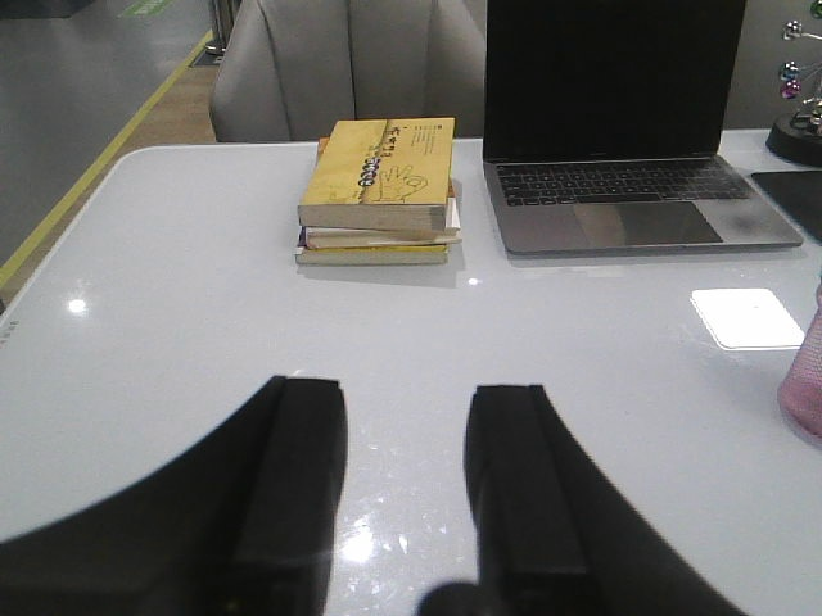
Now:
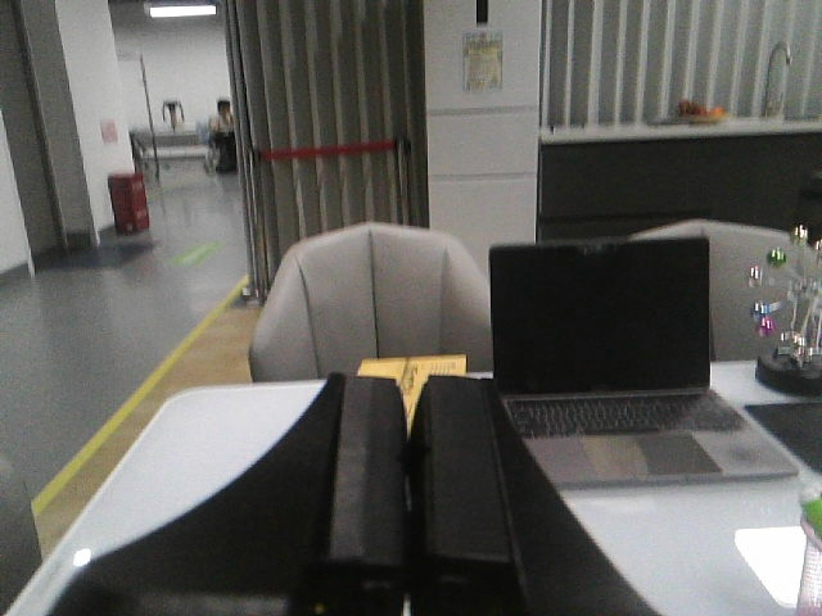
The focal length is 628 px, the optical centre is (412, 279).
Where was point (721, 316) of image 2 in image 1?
[737, 76]
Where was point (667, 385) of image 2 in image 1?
[671, 151]
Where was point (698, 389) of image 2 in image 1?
[704, 155]
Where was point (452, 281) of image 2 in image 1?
[441, 35]
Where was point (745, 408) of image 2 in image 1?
[752, 176]
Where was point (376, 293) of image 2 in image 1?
[354, 43]
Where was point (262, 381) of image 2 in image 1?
[227, 142]
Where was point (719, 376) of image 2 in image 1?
[729, 142]
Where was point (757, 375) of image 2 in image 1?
[768, 142]
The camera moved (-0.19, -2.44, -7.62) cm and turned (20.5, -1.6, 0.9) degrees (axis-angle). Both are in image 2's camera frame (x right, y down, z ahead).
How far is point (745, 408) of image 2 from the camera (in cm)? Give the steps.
Same point in image 1: (752, 176)
Lens distortion: small
Corrected for the turn = (752, 176) rotated by (-20.5, 1.6, -0.9) degrees = (777, 398)
Parallax in x = 777 - 745 = 32 px
Pixels from centre = 777 - 412 = 365 px
Depth = (focal length * move right - pixels from centre * move ahead) / parallax = (628 * (-0.19) - 365 * (-7.62)) / 32 = (-119.32 - (-2781.3)) / 32 = 2661.98 / 32 = 83.2 cm
